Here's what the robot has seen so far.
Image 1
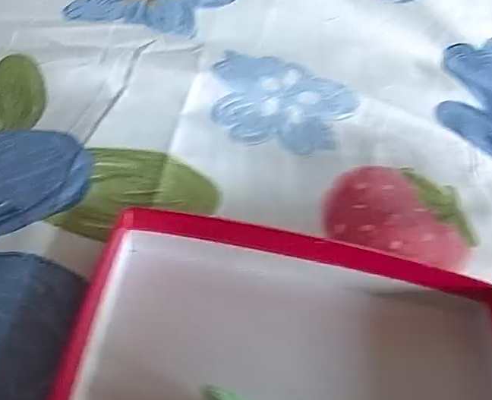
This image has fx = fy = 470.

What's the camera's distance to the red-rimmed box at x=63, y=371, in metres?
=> 0.146 meters
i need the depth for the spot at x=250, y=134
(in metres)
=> 0.335 meters
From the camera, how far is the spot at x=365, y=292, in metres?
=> 0.241 meters
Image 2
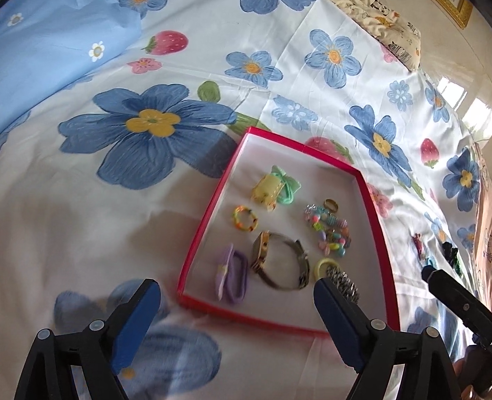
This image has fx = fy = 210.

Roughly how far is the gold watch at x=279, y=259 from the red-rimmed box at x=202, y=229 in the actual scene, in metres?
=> 0.081 meters
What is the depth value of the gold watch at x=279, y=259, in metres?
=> 0.203 meters
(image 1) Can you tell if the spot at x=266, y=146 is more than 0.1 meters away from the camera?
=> yes
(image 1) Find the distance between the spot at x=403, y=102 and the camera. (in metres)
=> 0.410 meters
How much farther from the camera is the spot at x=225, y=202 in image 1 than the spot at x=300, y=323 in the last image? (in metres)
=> 0.122 meters
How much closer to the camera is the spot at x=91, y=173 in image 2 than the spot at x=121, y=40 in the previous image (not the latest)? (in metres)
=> 0.138 meters
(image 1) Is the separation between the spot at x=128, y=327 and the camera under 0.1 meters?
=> no
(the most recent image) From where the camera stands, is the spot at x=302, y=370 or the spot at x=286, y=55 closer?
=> the spot at x=302, y=370
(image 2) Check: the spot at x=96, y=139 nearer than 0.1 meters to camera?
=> no
